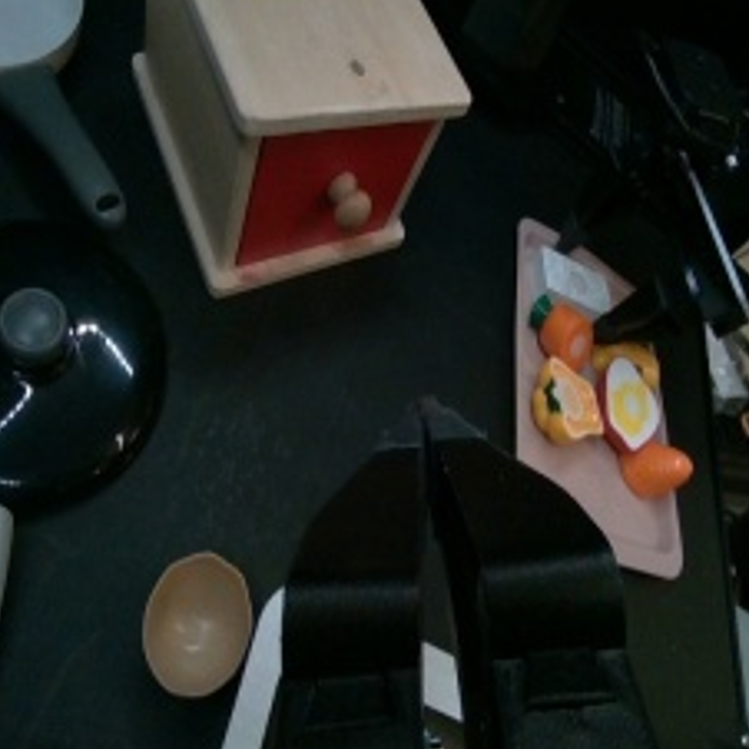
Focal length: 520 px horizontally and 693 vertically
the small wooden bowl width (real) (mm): 42
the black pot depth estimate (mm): 226
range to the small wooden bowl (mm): 219
